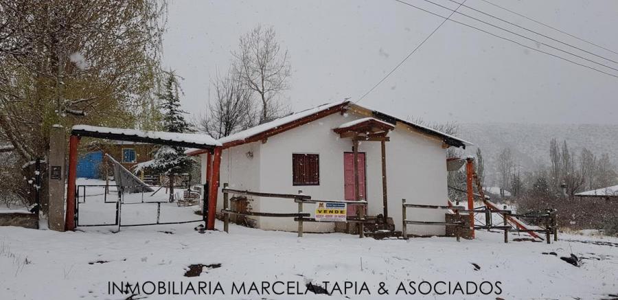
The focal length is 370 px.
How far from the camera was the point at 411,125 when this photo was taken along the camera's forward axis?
13.0 metres

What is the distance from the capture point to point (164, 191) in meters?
24.9

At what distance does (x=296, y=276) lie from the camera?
21.6 ft

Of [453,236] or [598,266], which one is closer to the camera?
[598,266]

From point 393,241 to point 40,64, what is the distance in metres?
9.84

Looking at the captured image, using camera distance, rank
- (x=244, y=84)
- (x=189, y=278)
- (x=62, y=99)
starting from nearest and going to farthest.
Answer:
(x=189, y=278), (x=62, y=99), (x=244, y=84)

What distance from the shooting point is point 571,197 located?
3114cm

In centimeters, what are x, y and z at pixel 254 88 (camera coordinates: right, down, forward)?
(-425, -476, 2884)

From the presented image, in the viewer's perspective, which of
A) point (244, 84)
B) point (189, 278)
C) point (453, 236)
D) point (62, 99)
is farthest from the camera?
point (244, 84)

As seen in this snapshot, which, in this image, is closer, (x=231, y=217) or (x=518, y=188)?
(x=231, y=217)

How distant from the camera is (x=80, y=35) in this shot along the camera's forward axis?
24.8 ft

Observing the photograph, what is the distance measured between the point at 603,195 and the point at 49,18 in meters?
33.8

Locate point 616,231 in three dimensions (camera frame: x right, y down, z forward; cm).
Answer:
(1575, 415, 1898)

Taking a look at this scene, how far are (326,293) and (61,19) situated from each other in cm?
617

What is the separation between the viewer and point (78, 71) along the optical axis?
9.24m

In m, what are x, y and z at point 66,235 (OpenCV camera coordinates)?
(-5.24, 1.86, 8.02)

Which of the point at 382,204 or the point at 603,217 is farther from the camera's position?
the point at 603,217

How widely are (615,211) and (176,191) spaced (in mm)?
28683

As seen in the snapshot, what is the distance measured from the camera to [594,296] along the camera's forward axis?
7324mm

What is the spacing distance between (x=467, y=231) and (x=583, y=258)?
11.0 ft

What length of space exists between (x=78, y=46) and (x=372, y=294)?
882 cm

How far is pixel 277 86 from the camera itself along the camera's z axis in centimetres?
2933

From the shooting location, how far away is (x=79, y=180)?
30.0 m
